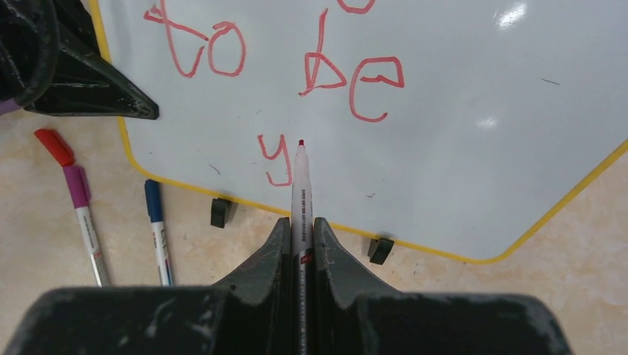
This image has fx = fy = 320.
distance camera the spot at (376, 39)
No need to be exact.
About 183 millimetres
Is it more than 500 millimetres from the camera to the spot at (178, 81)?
No
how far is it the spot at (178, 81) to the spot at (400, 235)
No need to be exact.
About 220 millimetres
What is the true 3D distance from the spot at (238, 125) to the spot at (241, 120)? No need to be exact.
About 5 millimetres
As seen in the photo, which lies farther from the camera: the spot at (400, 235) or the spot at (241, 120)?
The spot at (400, 235)
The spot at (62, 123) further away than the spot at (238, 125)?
Yes
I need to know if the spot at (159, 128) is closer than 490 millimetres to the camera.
Yes
